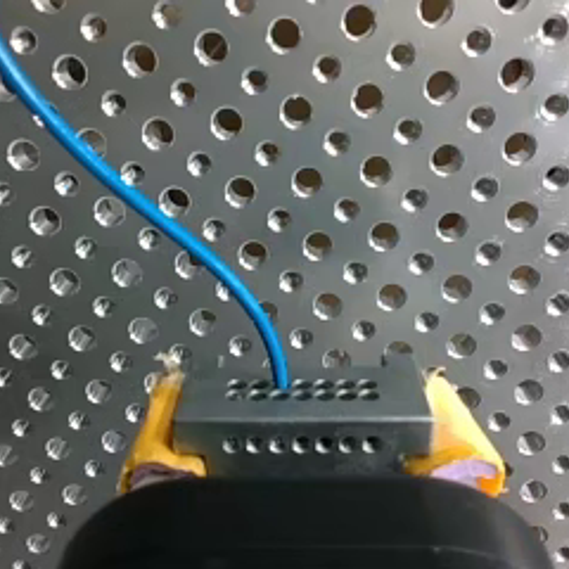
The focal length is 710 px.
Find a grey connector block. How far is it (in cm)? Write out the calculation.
Location: (340, 425)
Opposite edges: (173, 427), (429, 414)
Span in the image = √((429 − 173)² + (427 − 414)²) = 256 px
Real span ≈ 4.0 cm
Distance = focal length × real span ÷ span in the image = 710 × 4.0 ÷ 256 = 11.1 cm
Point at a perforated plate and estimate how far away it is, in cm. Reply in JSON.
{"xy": [477, 174], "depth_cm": 20.5}
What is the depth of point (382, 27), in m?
0.191
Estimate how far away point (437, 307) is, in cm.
22.3
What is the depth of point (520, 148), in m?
0.208
